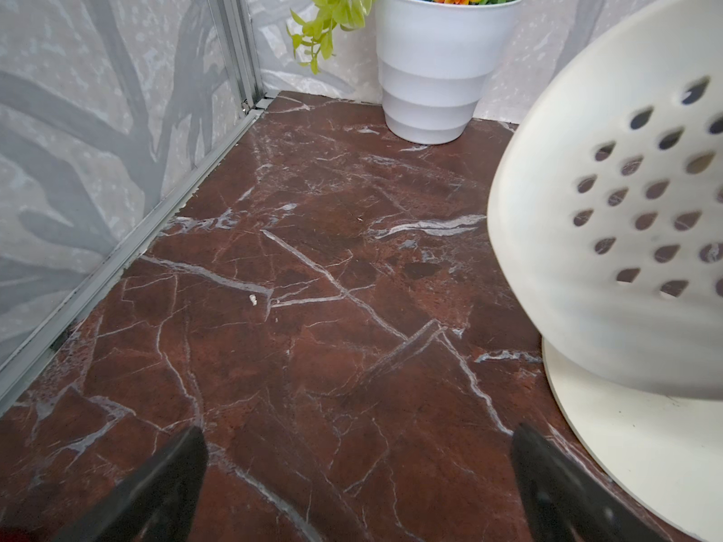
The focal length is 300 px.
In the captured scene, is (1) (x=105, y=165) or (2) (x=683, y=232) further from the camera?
(1) (x=105, y=165)

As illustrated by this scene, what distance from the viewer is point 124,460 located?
15.0 cm

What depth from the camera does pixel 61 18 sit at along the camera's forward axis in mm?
220

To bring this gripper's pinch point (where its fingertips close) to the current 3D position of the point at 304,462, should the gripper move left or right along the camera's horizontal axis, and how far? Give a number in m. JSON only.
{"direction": "left", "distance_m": 0.028}

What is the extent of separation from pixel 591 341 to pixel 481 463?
86 millimetres

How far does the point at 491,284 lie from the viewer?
22.0 cm

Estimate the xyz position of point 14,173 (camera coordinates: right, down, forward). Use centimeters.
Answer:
(-24.3, -6.4, 21.2)

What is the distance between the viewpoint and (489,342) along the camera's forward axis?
19.3 centimetres

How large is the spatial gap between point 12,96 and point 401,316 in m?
0.296

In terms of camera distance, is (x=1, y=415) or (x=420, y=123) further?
(x=420, y=123)

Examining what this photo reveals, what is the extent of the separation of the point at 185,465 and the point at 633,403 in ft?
0.710

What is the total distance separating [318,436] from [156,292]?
144mm

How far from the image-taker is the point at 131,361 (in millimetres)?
179

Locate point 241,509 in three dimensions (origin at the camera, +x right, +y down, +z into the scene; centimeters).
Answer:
(-5.6, 10.3, 14.1)

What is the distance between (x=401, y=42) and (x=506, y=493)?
30.1cm

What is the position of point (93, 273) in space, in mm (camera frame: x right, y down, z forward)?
(-243, 2, 275)

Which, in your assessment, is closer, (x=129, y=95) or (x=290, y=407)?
(x=290, y=407)

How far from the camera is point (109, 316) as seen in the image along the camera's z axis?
0.196 meters

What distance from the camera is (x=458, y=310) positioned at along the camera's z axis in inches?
8.12

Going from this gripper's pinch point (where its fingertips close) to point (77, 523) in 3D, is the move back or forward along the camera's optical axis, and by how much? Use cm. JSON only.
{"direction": "back", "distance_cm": 3.5}

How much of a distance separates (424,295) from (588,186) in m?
0.113

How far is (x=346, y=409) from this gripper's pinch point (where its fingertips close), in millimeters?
75

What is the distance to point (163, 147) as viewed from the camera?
32.7 cm

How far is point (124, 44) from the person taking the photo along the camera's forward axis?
266mm

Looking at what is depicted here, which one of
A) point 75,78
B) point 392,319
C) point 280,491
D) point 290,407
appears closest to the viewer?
point 280,491

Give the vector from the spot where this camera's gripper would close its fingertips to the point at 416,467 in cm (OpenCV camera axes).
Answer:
(2.8, 4.2, 5.7)

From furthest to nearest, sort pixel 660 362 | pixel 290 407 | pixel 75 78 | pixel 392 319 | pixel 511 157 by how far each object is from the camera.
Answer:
1. pixel 75 78
2. pixel 392 319
3. pixel 290 407
4. pixel 511 157
5. pixel 660 362
